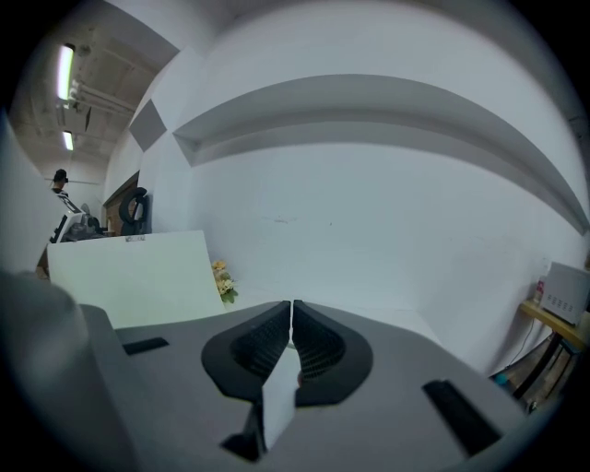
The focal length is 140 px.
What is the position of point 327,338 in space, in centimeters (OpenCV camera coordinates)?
(1.7, 5.9, 6.7)

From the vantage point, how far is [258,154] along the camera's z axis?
1.681 feet

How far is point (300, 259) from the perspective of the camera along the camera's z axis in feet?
1.611

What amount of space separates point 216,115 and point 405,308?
3.491 ft

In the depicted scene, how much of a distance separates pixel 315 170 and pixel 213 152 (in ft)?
1.755

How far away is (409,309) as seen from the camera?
390 mm

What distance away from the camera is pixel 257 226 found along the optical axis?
531 millimetres

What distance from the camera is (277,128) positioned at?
483 mm

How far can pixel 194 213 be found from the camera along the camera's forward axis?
2.089 ft

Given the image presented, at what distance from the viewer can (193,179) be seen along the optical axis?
2.076ft

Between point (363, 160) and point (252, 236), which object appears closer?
point (363, 160)

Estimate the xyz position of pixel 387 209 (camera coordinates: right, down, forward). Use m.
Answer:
(0.294, -0.078, 0.401)

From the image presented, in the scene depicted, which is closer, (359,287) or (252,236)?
(359,287)

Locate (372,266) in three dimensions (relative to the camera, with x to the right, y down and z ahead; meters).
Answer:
(0.254, 0.110, 0.425)

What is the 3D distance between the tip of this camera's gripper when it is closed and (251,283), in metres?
0.513

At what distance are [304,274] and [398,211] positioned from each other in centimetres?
38.5

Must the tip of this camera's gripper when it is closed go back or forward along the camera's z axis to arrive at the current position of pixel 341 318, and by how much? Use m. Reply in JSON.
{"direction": "back", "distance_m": 0.029}

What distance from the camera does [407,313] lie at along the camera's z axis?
37.7 centimetres

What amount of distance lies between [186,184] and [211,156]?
8.77 inches

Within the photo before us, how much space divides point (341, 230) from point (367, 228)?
8.4cm

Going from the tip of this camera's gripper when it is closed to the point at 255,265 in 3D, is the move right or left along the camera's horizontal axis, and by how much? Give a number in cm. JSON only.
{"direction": "left", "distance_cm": 15.8}

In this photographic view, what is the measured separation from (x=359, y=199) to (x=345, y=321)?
0.424 metres

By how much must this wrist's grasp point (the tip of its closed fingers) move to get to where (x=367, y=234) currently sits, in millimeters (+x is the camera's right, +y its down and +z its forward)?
(237, -50, 318)

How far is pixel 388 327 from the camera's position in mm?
63
